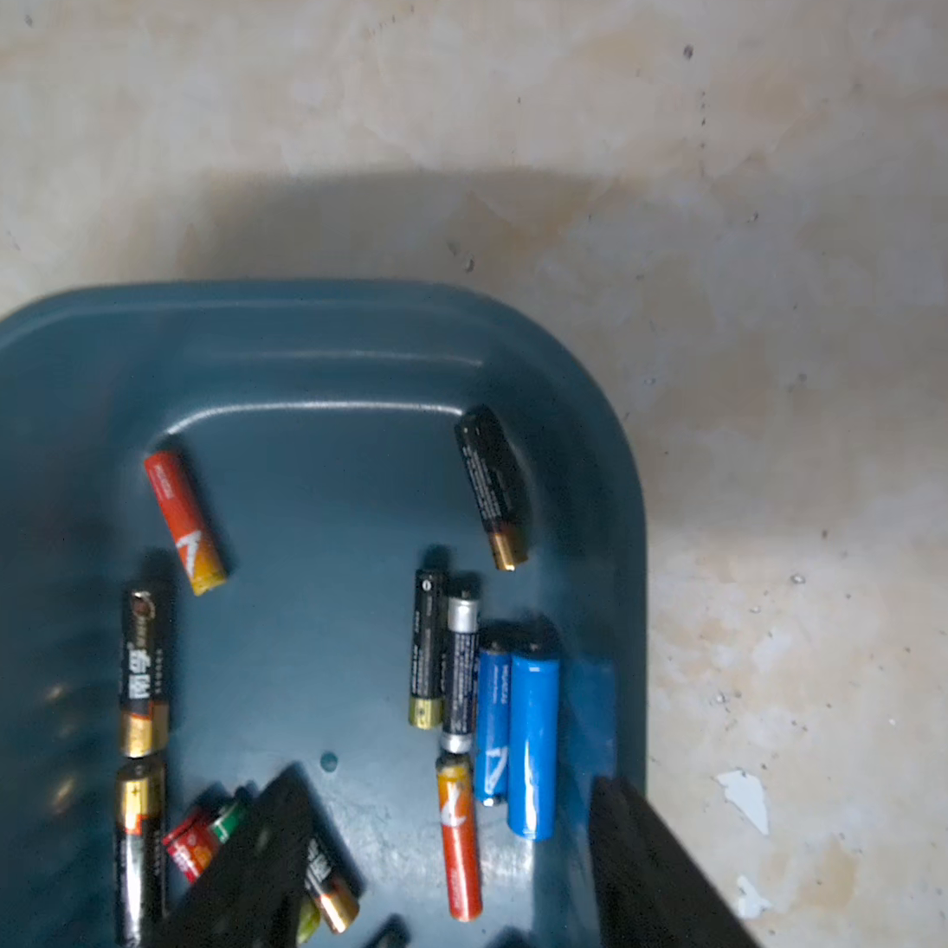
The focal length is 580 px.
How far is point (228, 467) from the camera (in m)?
0.183
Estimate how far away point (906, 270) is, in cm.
16.9
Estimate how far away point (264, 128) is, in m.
0.187
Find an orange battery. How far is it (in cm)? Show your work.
Pixel: (194, 541)
Opposite edges: (159, 452), (211, 587)
Span in the image = √((211 - 159)² + (587 - 452)²) = 145 px
Actual span ≈ 4.1 cm
Distance from the camera = focal length · actual span / span in the image = 580 · 4.1 / 145 = 16.4 cm
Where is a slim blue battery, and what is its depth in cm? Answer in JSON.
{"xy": [535, 663], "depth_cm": 16.5}
